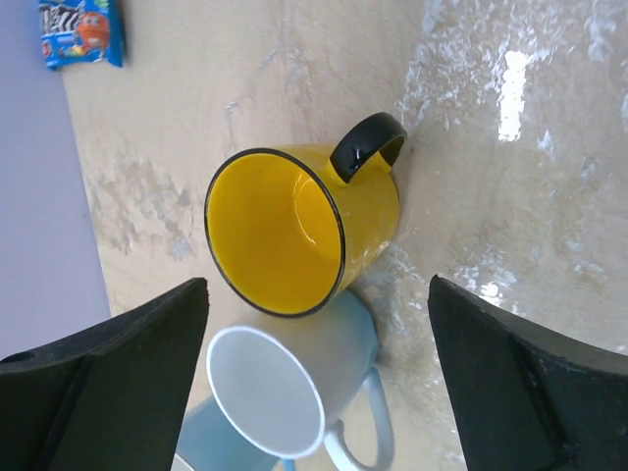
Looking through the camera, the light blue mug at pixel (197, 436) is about 266 millimeters away.
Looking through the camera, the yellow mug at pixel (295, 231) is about 275 millimeters away.
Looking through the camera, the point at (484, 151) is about 211 millimeters away.
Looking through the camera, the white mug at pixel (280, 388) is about 273 millimeters away.
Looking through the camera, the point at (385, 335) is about 276 millimeters away.
